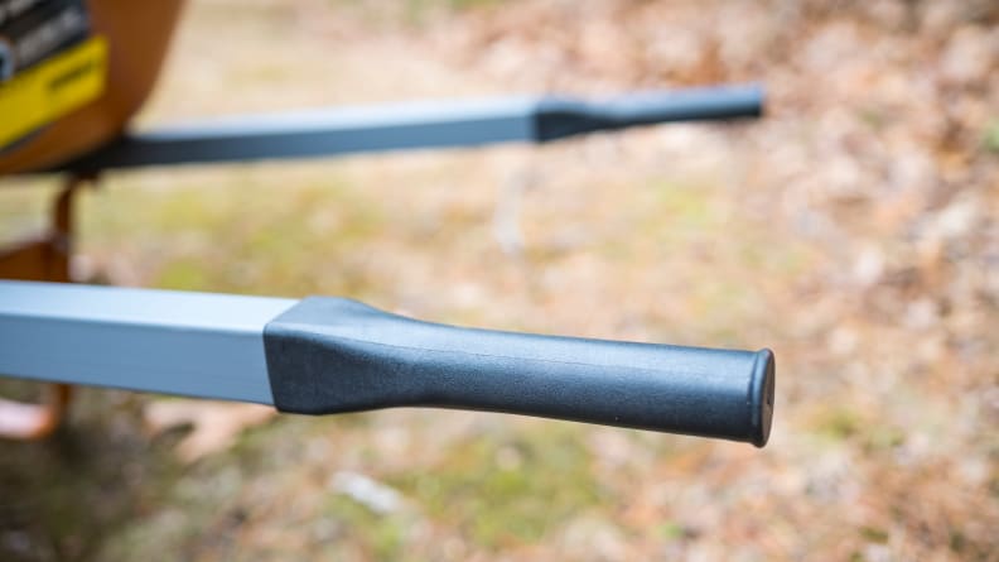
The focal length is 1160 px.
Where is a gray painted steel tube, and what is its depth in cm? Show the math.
Position in the image: (415, 125)
Edge pixels: (62, 166), (758, 100)
Size in pixels = √((758 − 62)² + (166 − 100)²) = 699 px
True size ≈ 52.8 cm
Depth = focal length × true size / size in pixels = 1160 × 52.8 / 699 = 87.6 cm
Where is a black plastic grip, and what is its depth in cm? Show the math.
Position in the image: (510, 373)
Edge pixels: (268, 350), (771, 399)
Size in pixels = √((771 − 268)² + (399 − 350)²) = 505 px
True size ≈ 19.9 cm
Depth = focal length × true size / size in pixels = 1160 × 19.9 / 505 = 45.7 cm
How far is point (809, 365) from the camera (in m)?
0.772
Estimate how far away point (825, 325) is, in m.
0.813
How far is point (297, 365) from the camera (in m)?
0.488
